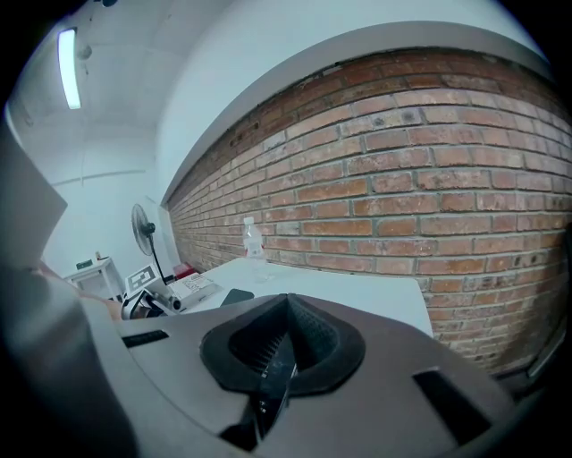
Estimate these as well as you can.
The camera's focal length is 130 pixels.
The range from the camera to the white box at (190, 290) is 14.5 inches.
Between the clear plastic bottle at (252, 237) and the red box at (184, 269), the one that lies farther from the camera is the red box.
